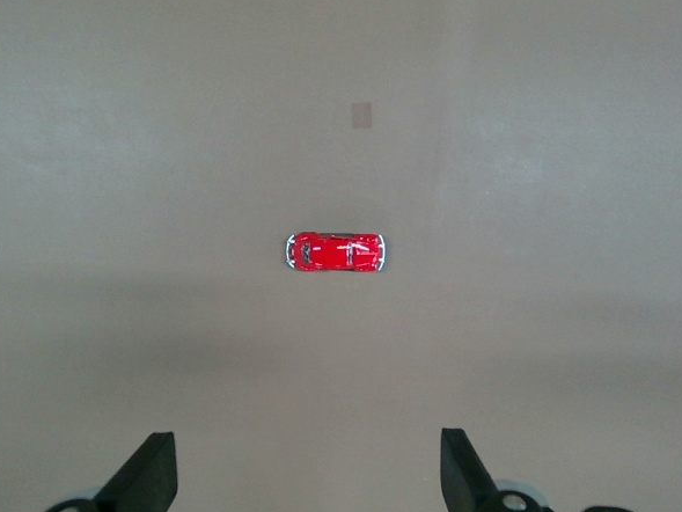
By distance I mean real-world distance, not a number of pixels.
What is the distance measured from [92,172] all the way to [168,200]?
9.7 centimetres

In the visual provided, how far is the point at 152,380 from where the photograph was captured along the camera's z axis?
568 millimetres

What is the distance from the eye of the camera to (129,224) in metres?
0.545

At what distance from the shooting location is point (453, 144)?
544mm

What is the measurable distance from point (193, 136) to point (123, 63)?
4.51 inches

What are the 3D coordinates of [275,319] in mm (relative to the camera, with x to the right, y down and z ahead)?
(-83, 80, 563)

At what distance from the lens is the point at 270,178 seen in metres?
0.544

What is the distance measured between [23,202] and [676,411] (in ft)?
2.874

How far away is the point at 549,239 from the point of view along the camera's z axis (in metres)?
0.560

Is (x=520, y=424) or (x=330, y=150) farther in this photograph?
(x=520, y=424)

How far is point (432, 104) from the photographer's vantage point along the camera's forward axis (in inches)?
21.20

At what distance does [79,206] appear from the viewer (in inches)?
21.32

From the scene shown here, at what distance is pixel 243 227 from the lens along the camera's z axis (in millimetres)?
550

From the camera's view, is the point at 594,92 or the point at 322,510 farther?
the point at 322,510

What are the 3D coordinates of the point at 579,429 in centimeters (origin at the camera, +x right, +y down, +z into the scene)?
(31.8, 23.1, 58.8)

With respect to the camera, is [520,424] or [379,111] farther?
[520,424]

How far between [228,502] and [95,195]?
0.432 meters

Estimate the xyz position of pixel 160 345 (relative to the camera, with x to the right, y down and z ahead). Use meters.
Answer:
(-0.229, 0.114, 0.563)

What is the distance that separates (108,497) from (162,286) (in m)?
0.472

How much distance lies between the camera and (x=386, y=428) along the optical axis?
22.93 inches

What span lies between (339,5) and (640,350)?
57.2cm
